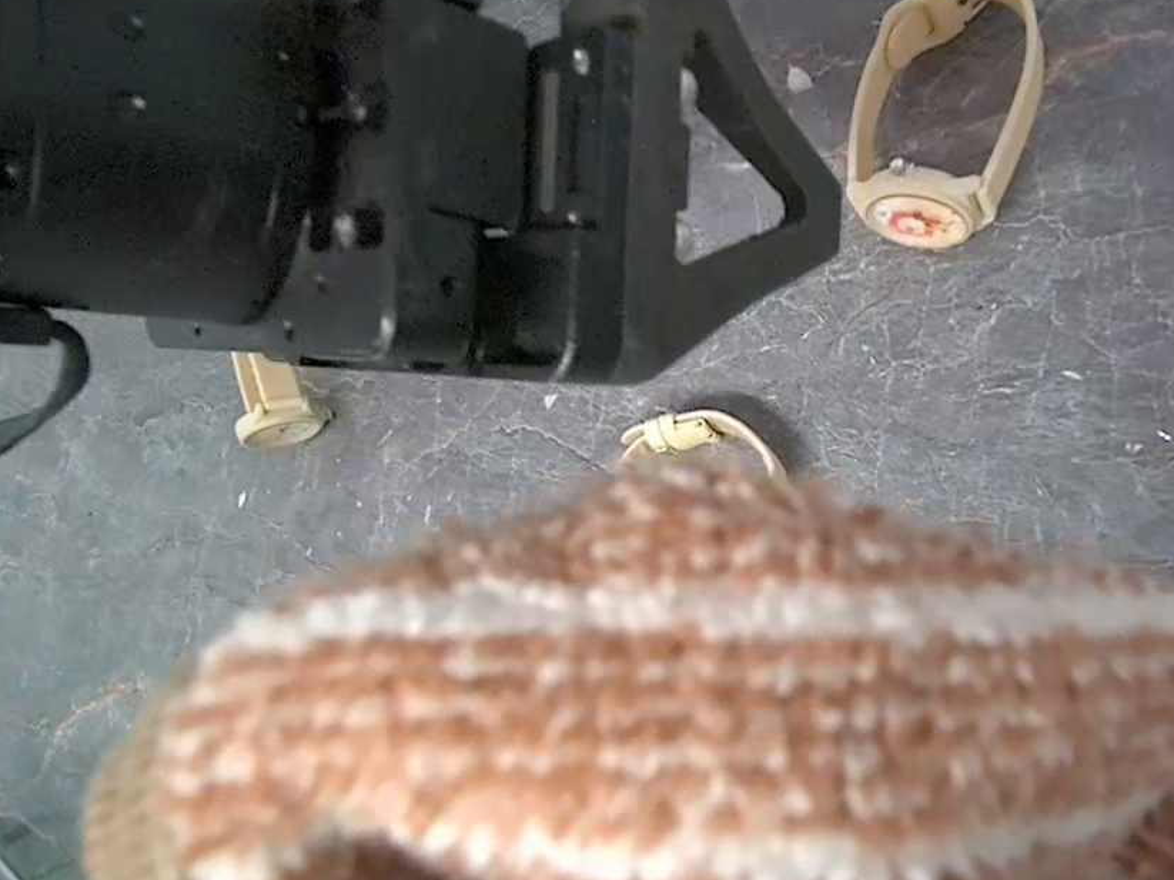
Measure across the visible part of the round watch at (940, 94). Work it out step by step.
Real span ≈ 4.6 cm
Edge pixels: (865, 71), (1034, 123)
Apparent span = √((1034 - 865)² + (123 - 71)²) = 177 px
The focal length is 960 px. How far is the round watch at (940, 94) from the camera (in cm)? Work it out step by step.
Distance = focal length × real span / apparent span = 960 × 4.6 / 177 = 24.9 cm
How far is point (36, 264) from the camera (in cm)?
13.3
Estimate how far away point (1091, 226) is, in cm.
22.7
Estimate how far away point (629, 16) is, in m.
0.15
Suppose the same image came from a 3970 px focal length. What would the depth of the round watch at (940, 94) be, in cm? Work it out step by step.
Distance = focal length × real span / apparent span = 3970 × 4.6 / 177 = 103.2 cm
